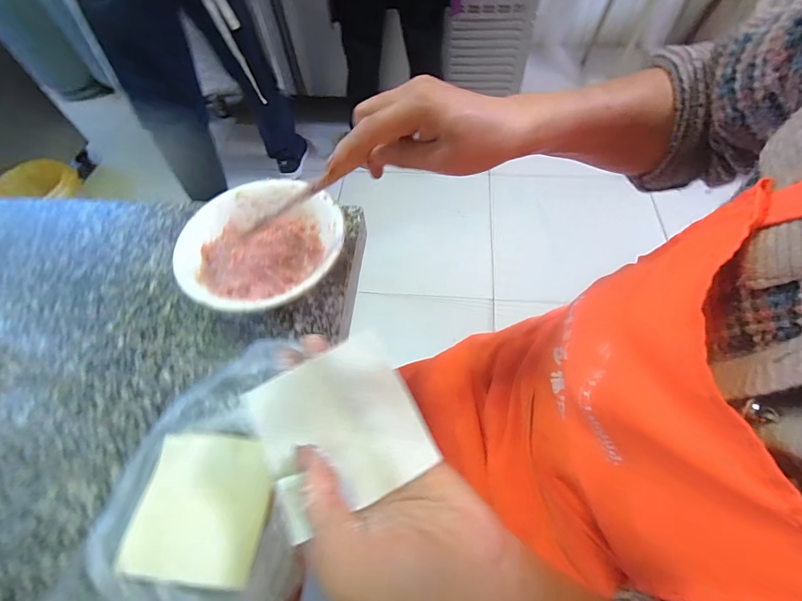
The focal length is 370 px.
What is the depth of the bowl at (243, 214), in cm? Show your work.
Edge pixels: (175, 245), (343, 245)
Real span ≈ 15.6 cm
Apparent span = 343 - 175 = 168 px
Distance = focal length × real span / apparent span = 370 × 15.6 / 168 = 34.4 cm
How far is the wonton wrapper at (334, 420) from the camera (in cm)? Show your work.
Edge pixels: (268, 470), (413, 396)
Real span ≈ 8.5 cm
Apparent span = √((413 - 268)² + (470 - 396)²) = 163 px
Distance = focal length × real span / apparent span = 370 × 8.5 / 163 = 19.3 cm
